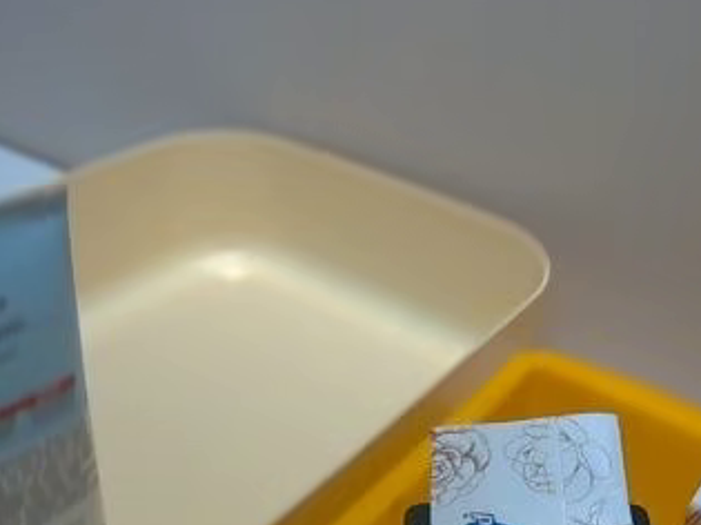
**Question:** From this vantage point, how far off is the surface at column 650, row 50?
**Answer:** Close to 372 mm.

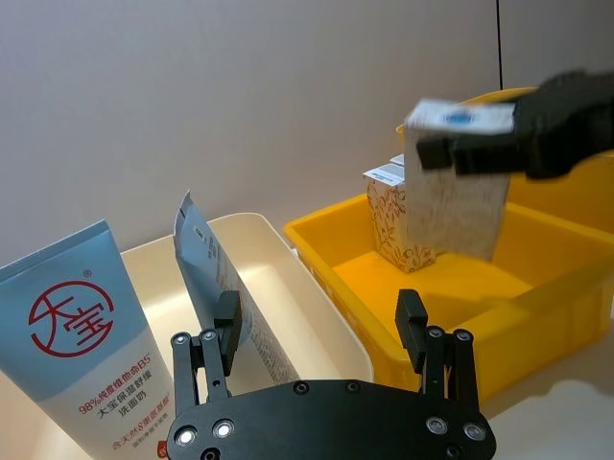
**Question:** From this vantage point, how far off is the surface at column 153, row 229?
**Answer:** Close to 450 mm.

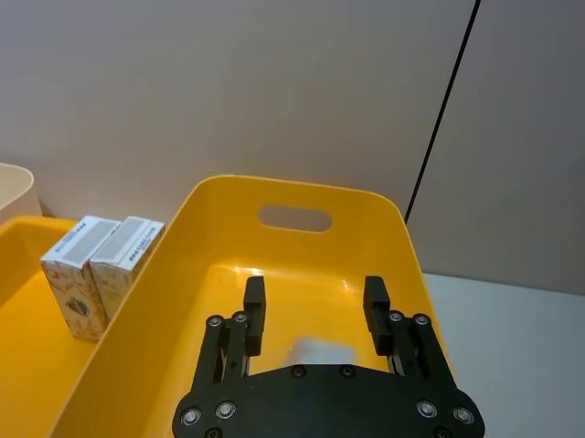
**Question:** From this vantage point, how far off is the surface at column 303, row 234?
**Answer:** Close to 401 mm.

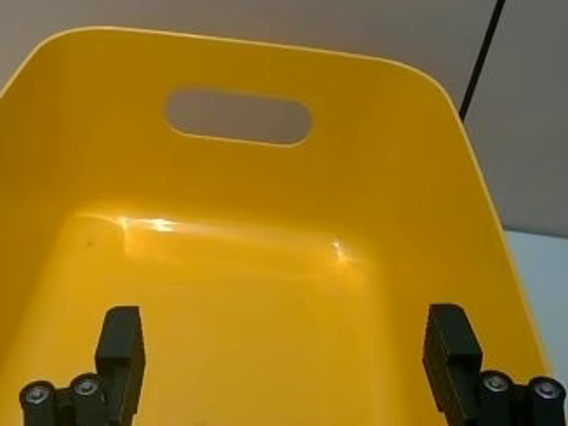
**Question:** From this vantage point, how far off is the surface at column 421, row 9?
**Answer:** Close to 358 mm.

